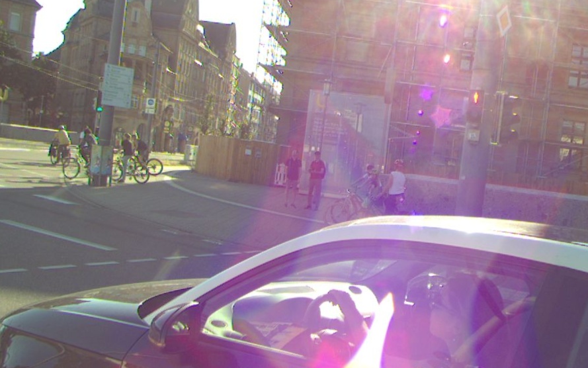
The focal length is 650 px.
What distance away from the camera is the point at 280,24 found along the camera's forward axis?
35.3m

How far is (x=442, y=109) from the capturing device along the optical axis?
33722 millimetres

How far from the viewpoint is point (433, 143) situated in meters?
33.4

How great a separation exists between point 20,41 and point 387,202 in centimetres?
8190

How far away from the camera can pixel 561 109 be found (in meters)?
33.8

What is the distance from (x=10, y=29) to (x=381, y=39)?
64488mm

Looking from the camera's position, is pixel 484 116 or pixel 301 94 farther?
pixel 301 94

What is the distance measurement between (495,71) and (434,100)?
2384 cm

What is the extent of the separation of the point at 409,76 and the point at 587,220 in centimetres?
1910

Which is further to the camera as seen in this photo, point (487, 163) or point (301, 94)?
point (301, 94)

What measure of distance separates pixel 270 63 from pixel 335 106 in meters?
8.72

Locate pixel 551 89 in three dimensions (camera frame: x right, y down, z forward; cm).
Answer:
(1404, -499, 3383)

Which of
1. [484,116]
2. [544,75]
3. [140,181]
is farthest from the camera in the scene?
[544,75]

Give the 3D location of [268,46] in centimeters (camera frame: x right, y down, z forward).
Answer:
(-116, -690, 3465)

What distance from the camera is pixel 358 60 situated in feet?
116

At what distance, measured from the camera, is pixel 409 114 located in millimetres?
34196

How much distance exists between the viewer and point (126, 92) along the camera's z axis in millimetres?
22328

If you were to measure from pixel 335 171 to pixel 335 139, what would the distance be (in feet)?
4.07

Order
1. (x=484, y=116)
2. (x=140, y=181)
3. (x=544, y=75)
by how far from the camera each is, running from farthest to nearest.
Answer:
(x=544, y=75) > (x=140, y=181) > (x=484, y=116)

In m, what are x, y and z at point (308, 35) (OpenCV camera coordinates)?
(0.87, -7.60, 35.02)

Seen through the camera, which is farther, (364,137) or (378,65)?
(378,65)

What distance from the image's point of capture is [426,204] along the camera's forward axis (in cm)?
1811

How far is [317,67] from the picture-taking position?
35.5 m
